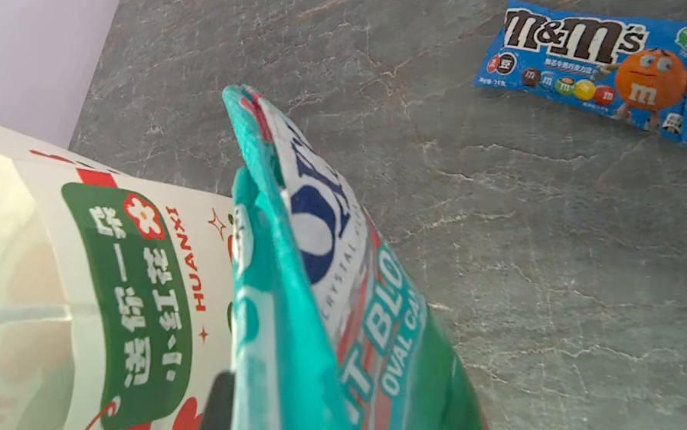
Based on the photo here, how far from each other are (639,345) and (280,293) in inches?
10.61

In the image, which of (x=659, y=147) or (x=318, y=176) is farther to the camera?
(x=659, y=147)

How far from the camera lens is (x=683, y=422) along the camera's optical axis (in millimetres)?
294

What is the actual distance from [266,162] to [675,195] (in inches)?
10.69

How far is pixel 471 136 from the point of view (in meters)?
0.37

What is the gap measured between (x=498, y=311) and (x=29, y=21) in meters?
0.71

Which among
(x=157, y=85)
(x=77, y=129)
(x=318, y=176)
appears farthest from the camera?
(x=77, y=129)

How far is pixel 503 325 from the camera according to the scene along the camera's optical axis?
1.121ft

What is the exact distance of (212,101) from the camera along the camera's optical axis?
53.3cm

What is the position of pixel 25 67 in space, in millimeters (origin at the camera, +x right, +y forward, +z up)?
(-471, 673, 200)

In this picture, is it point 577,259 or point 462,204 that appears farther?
point 462,204

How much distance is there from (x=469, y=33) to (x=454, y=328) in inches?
7.53

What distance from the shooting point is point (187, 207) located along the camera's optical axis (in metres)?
0.23

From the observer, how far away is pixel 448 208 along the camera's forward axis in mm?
372

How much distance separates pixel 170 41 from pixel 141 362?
1.694 feet

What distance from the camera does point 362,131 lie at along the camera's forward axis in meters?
0.42

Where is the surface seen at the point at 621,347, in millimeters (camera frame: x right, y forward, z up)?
(135, 310, -58)

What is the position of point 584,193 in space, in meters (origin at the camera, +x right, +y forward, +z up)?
(0.134, 0.331, 0.016)

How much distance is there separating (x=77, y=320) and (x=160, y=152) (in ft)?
1.42

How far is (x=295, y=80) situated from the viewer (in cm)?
47.2

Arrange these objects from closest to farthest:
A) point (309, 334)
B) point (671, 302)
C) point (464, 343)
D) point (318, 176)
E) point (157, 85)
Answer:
point (309, 334), point (318, 176), point (671, 302), point (464, 343), point (157, 85)

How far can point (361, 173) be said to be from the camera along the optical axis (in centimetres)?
41.3

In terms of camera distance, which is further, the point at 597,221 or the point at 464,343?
the point at 464,343
